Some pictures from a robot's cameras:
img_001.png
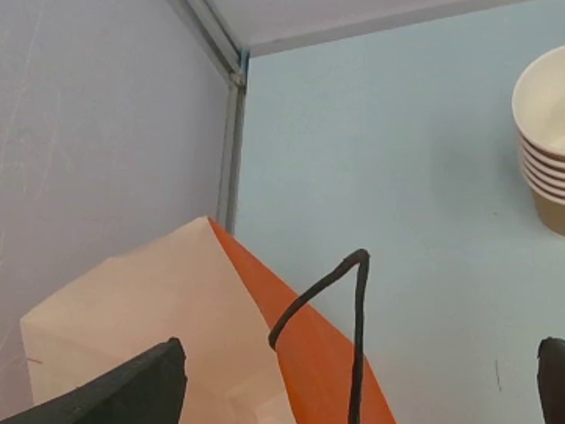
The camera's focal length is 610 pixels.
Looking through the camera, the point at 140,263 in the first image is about 0.317 m away.
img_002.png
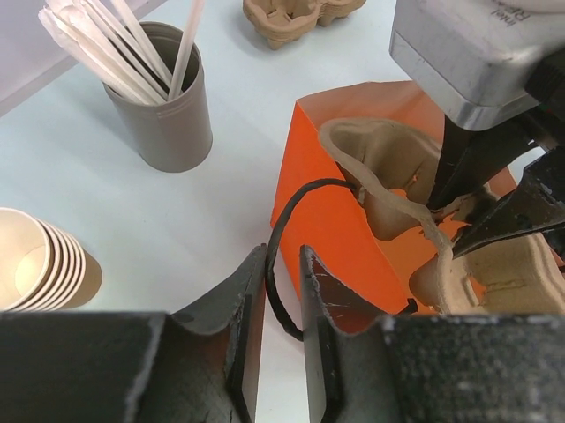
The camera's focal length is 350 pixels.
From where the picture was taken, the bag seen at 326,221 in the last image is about 0.254 m away.
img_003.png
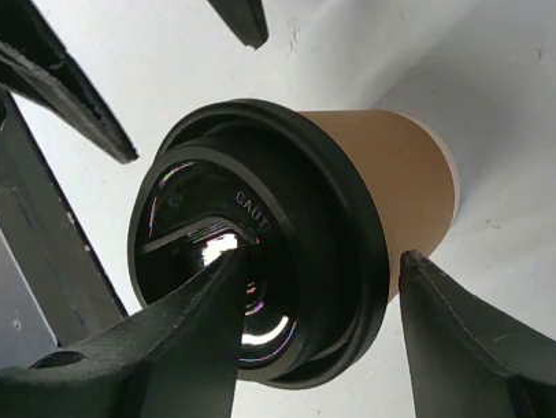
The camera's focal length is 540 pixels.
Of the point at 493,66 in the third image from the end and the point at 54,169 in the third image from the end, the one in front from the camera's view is the point at 54,169 in the third image from the end.
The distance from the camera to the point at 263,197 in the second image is 0.483 m.
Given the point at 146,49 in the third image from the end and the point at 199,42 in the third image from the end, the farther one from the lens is the point at 199,42 in the third image from the end.
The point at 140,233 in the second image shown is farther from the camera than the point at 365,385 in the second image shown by 0.402 m.
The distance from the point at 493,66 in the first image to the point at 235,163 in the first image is 0.288 m.
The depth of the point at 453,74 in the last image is 0.200 m.
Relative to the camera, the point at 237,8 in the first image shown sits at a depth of 0.715 m.
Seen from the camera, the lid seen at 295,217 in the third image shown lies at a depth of 0.134 m.
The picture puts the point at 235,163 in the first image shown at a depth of 0.687 m.
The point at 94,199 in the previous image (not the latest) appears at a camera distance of 0.450 m.
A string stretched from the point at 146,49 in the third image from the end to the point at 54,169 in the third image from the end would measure 0.192 m.
